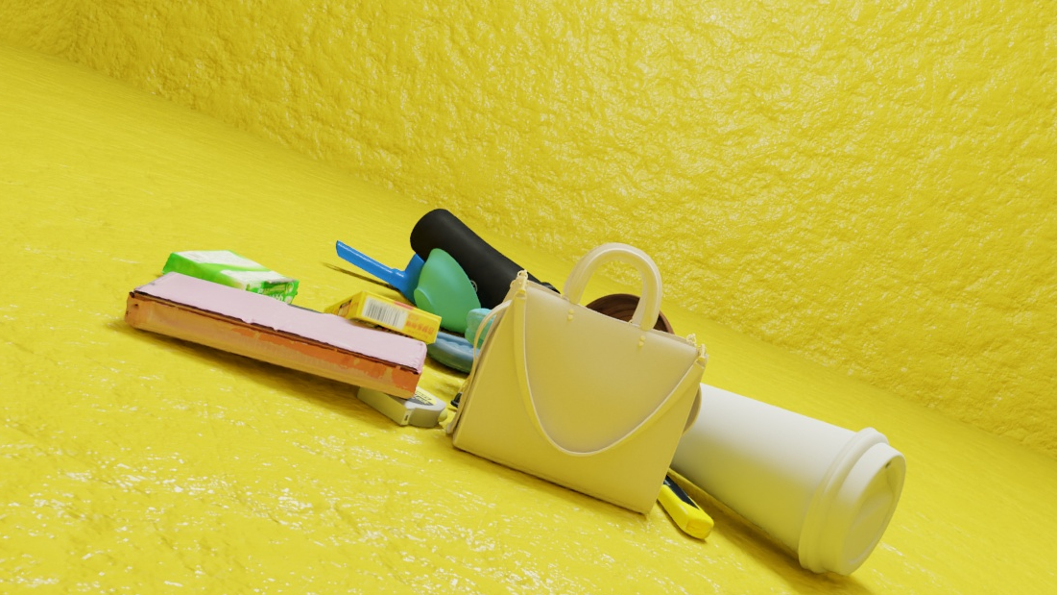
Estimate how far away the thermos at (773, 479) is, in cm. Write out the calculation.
Edges: (682, 436), (891, 519)
Real size across the view: about 20.3 cm
Size in pixels = sqrt((891 - 682)^2 + (519 - 436)^2) = 225 px
Focal length: about 880 px
Depth = focal length * real size / size in pixels = 880 * 20.3 / 225 = 79.4 cm
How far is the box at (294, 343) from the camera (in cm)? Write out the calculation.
Edges: (129, 294), (422, 370)
Real size across the view: about 24.7 cm
Size in pixels = sqrt((422 - 129)^2 + (370 - 294)^2) = 303 px
Depth = focal length * real size / size in pixels = 880 * 24.7 / 303 = 71.7 cm
